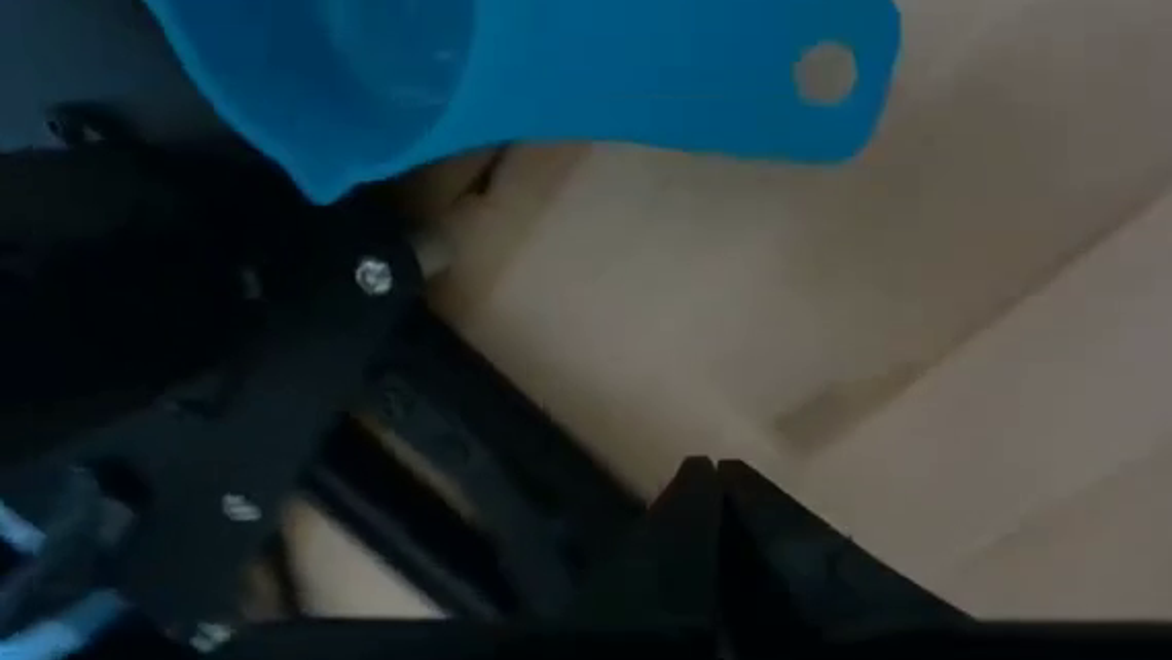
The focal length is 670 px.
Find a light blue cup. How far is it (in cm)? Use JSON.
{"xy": [515, 75], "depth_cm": 11.5}
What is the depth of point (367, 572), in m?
0.250
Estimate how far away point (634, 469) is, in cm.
19.5
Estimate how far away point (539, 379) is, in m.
0.192
